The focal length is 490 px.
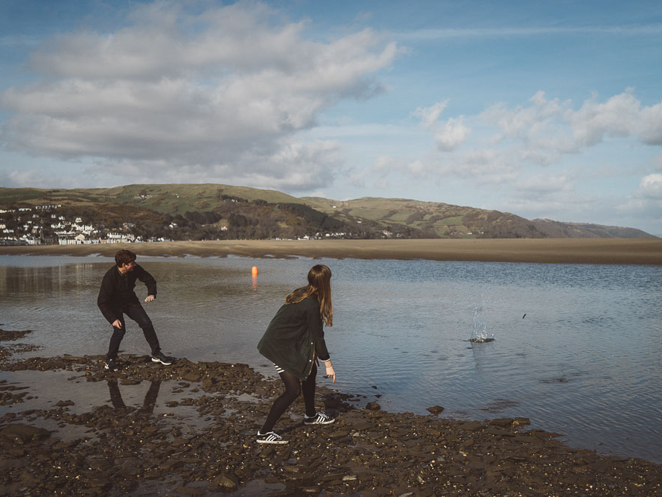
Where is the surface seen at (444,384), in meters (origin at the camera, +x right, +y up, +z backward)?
(2.18, -2.61, -9.31)

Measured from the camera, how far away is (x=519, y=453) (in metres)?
6.12

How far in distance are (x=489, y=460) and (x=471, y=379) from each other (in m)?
3.86

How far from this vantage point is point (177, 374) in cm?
994

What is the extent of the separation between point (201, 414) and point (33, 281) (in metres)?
29.0

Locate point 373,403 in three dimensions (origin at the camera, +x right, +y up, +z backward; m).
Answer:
(0.71, -2.57, -8.10)

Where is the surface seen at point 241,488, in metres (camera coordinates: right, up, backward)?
(-0.99, -2.65, -5.44)

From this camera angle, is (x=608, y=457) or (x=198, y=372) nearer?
(x=608, y=457)

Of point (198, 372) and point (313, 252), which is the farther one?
point (313, 252)

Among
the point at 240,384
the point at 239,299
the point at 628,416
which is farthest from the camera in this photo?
the point at 239,299

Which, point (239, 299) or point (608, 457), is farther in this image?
point (239, 299)

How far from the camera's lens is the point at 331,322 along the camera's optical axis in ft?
22.7

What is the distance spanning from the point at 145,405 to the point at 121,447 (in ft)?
5.67

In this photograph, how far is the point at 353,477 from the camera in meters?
5.63

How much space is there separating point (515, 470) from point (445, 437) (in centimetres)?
114

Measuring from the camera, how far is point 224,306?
19.4 metres

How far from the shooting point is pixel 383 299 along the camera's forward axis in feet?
70.4

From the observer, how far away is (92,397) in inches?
338

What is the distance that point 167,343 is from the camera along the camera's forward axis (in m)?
13.1

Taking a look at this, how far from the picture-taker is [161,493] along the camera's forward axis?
5.28m

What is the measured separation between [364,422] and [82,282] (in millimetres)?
28192

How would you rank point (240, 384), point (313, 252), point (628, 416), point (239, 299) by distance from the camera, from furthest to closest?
point (313, 252)
point (239, 299)
point (240, 384)
point (628, 416)

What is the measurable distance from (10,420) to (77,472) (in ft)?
8.17
